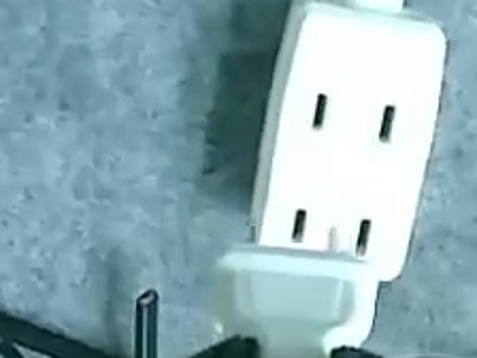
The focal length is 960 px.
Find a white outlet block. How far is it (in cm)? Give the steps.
Position in the image: (346, 133)
Edge pixels: (270, 98), (432, 133)
Size in pixels = sqrt((432 - 270)^2 + (133 - 98)^2) = 166 px
Real size: about 3.1 cm
Depth = focal length * real size / size in pixels = 960 * 3.1 / 166 = 17.9 cm
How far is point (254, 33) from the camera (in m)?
0.186
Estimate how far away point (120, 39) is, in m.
0.184
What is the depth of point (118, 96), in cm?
18.8
